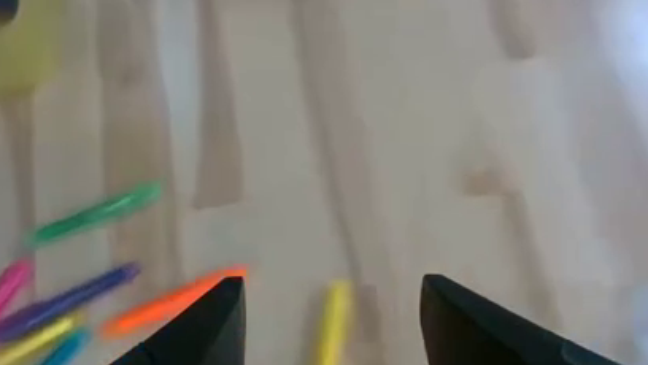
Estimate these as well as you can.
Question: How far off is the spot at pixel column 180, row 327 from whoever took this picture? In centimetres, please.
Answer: Approximately 7.9 cm

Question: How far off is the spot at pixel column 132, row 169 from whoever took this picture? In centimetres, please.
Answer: Approximately 32.4 cm

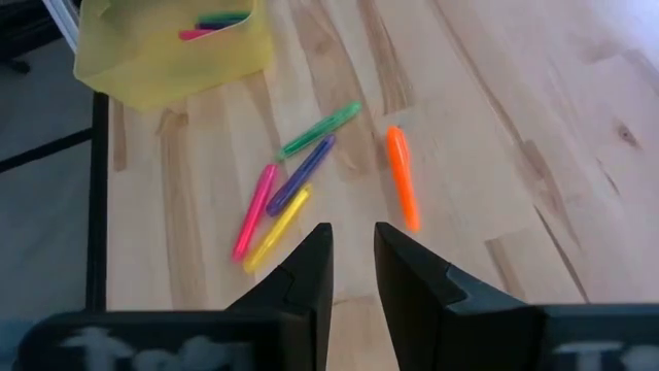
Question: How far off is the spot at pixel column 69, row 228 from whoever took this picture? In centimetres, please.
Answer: Approximately 138.6 cm

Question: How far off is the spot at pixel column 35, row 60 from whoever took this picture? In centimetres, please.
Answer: Approximately 186.7 cm

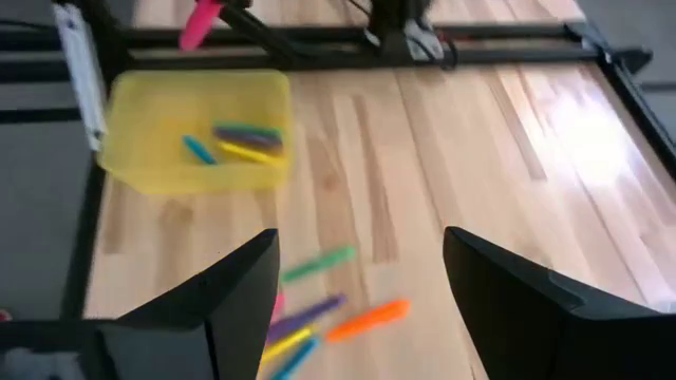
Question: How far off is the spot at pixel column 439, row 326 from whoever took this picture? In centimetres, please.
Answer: Approximately 35.1 cm

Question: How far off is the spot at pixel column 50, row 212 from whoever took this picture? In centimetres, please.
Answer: Approximately 37.9 cm

